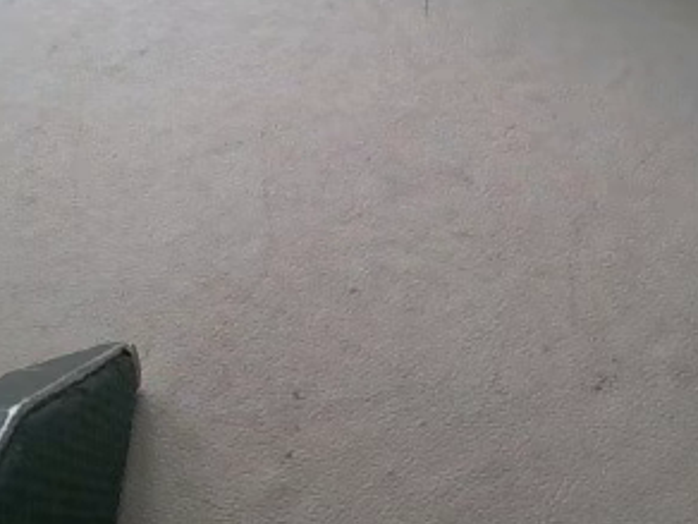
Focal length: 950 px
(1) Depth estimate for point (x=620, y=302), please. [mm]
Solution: around 109 millimeters
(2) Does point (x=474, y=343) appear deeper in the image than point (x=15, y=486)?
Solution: yes
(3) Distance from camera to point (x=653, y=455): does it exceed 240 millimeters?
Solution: no
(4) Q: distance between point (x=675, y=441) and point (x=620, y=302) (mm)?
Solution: around 18 millimeters
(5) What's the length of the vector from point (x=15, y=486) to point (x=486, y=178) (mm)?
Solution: around 74 millimeters
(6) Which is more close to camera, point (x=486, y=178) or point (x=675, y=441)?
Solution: point (x=675, y=441)
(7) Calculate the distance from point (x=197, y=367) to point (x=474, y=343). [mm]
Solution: around 31 millimeters
